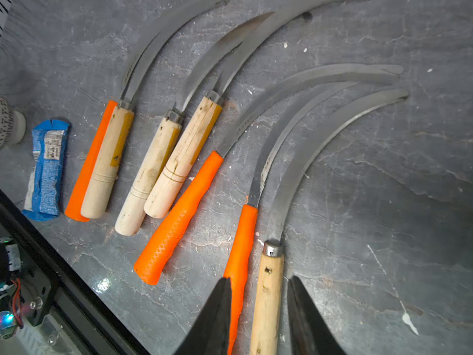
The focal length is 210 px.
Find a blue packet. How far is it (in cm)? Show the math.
Pixel: (47, 168)
Endpoints: (39, 220), (52, 119)
Apparent size = √((52 - 39)² + (220 - 119)²) = 102 px
Physical size ≈ 13.3 cm
Distance from the camera = focal length · physical size / apparent size = 210 · 13.3 / 102 = 27.4 cm
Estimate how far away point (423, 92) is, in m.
0.161
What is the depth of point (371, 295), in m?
0.165
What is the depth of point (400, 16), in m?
0.168
